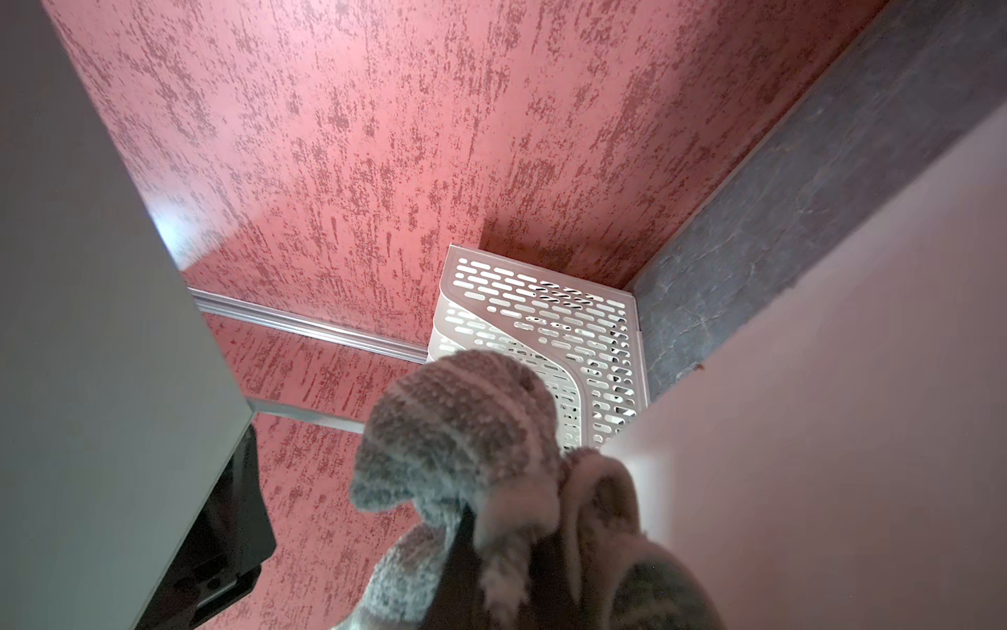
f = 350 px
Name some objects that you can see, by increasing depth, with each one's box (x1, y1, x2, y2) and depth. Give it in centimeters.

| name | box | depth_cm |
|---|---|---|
| black plastic object | [136, 426, 276, 630] | 19.0 |
| white perforated plastic basket | [428, 245, 649, 448] | 44.4 |

